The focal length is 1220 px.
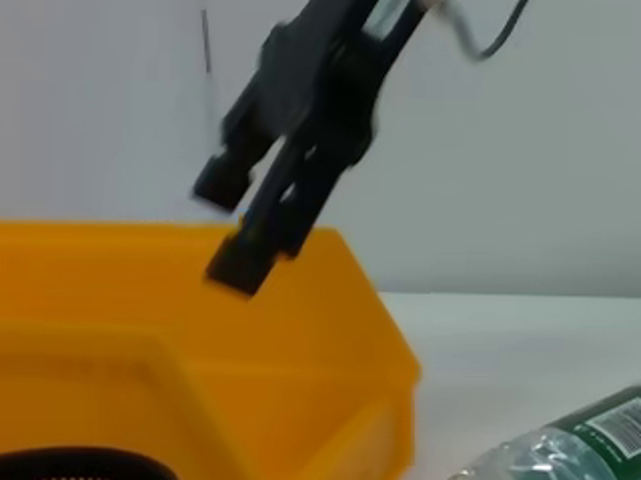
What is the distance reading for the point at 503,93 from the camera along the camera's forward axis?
807mm

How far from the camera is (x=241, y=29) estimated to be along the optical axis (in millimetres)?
847

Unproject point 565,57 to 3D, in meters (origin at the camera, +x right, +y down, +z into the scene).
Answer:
(0.161, -0.121, 0.788)

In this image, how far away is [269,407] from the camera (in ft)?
1.708

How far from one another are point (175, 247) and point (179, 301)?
0.078ft

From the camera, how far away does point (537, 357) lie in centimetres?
70.0

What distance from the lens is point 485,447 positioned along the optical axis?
1.911 ft

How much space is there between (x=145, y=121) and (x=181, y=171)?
0.059 meters

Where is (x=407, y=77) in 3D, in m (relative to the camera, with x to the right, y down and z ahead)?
(0.059, -0.111, 0.824)

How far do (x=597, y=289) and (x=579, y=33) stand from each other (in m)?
0.175

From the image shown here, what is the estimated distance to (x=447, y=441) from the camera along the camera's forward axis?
595 millimetres

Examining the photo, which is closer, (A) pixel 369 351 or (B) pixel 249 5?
(A) pixel 369 351

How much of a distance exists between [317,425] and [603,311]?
32.1cm

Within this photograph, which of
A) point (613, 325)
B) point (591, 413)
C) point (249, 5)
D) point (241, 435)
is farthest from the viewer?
point (249, 5)

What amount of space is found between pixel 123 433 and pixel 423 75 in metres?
0.473

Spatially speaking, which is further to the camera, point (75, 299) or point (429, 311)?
point (429, 311)

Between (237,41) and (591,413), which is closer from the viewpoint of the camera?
(591,413)

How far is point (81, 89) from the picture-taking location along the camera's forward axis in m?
0.706

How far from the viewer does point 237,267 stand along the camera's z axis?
0.447 meters

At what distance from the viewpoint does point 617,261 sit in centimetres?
81.2

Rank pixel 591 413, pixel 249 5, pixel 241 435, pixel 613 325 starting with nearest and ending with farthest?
pixel 591 413 < pixel 241 435 < pixel 613 325 < pixel 249 5

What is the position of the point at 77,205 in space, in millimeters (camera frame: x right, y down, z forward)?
(-137, -20, 704)

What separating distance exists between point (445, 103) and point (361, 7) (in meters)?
0.407
